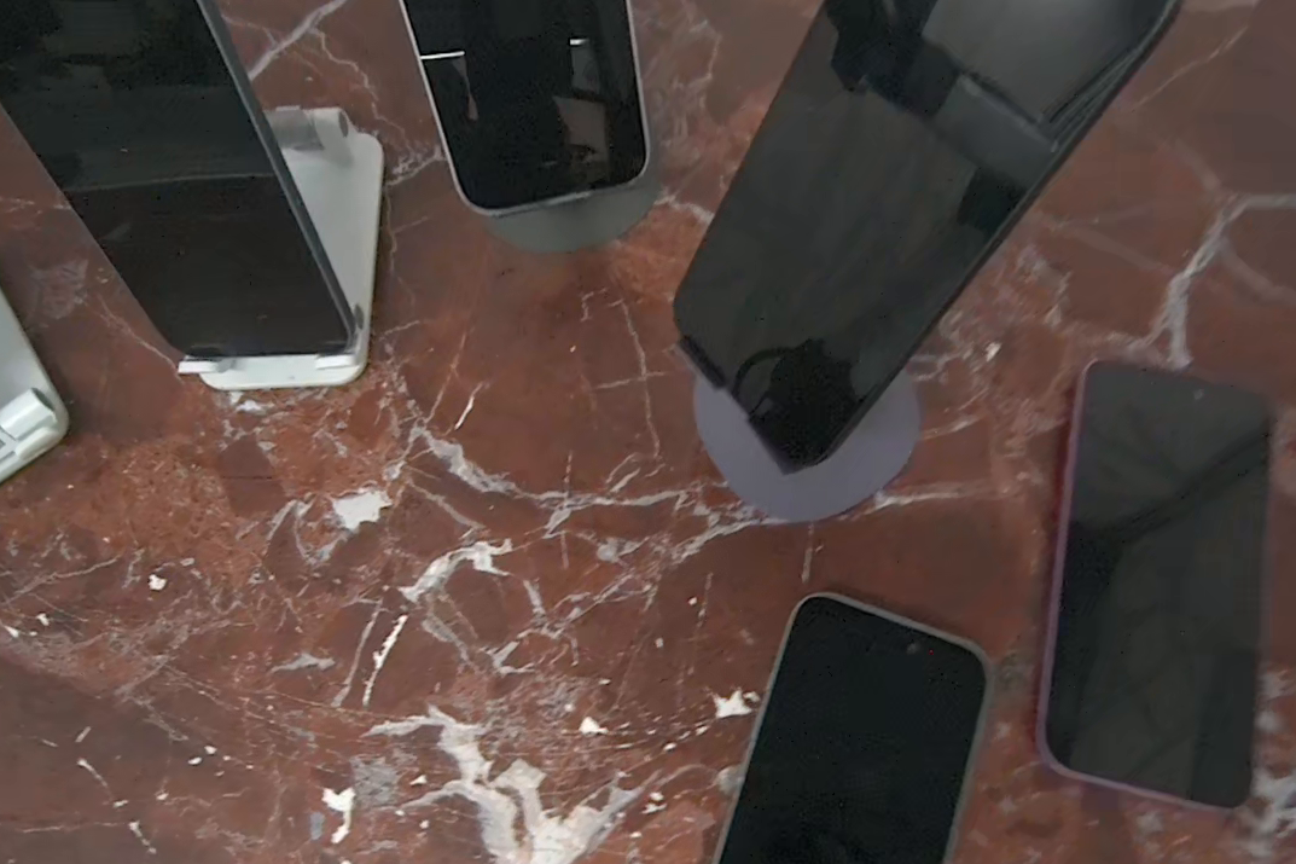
### In the horizontal range covered by the purple phone @ (1160, 584) and the dark-cased phone @ (848, 772), is the dark-cased phone @ (848, 772) at the right or left end?
Left.

### If this image were shown on a transparent display and viewed from its back, is the purple phone @ (1160, 584) to the right or left of the dark-cased phone @ (848, 772)?
Left.

### In a y-up frame laid over the photo, is the y component of the offset vector from the purple phone @ (1160, 584) toward the dark-cased phone @ (848, 772) negative or positive?
Negative.

### Rotating the picture 90 degrees counterclockwise, which would sit farther right, the purple phone @ (1160, 584) or the dark-cased phone @ (848, 772)?
The dark-cased phone.

